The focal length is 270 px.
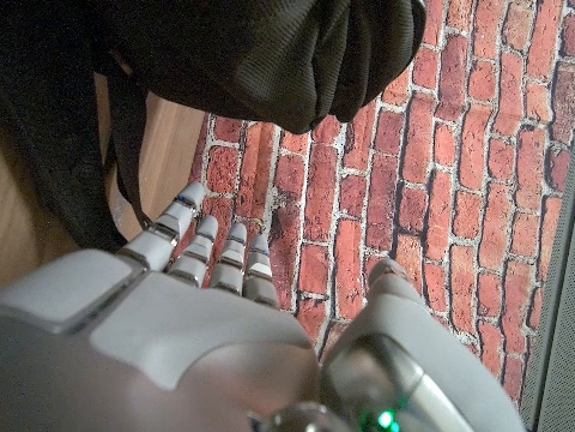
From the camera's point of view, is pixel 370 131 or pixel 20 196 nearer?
pixel 20 196

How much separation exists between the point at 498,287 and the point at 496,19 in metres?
0.552

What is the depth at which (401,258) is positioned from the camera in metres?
0.576

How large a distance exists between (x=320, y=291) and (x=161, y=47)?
45.1 cm

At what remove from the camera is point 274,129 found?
0.536 m

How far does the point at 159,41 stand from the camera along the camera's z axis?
4.31 inches

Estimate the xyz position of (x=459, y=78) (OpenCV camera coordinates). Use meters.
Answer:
(0.375, -0.279, 0.642)

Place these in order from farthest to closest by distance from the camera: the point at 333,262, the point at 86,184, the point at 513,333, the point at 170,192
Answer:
the point at 513,333
the point at 333,262
the point at 170,192
the point at 86,184

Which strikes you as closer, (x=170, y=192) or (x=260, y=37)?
(x=260, y=37)

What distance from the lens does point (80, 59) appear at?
0.128m

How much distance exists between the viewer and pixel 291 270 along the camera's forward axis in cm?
49.9

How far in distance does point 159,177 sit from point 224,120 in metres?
0.224

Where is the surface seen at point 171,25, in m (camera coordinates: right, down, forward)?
(-0.044, -0.067, 0.099)

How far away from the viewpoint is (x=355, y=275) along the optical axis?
535 millimetres

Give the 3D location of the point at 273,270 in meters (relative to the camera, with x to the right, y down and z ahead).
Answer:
(-0.028, 0.094, 0.494)

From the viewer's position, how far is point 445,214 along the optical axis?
0.613 metres

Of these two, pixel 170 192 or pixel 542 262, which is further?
pixel 542 262

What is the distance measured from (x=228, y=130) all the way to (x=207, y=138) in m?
0.043

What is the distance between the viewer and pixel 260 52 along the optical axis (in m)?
0.108

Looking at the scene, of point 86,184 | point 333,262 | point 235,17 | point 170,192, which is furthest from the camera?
point 333,262

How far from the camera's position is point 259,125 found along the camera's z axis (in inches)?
20.86

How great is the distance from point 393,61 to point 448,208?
0.532 meters

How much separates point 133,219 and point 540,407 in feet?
5.475
